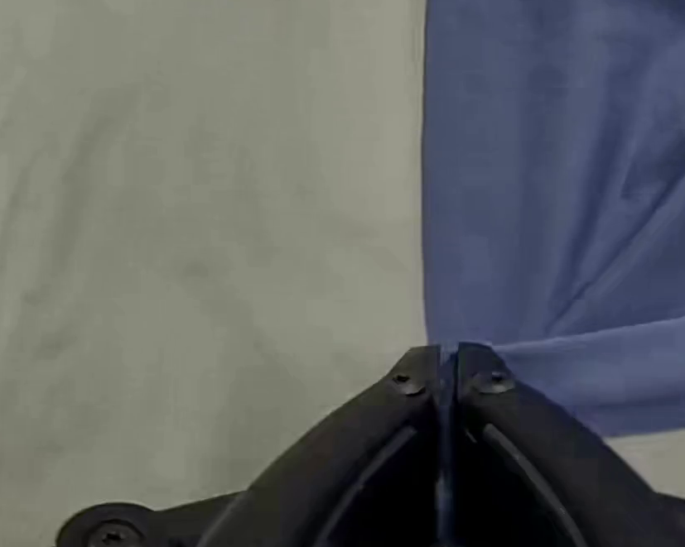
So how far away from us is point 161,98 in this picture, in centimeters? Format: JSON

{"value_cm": 19.8}

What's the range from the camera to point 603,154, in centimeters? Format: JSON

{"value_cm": 15.6}

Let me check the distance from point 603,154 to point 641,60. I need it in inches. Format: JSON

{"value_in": 2.0}

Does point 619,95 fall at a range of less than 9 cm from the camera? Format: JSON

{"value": false}

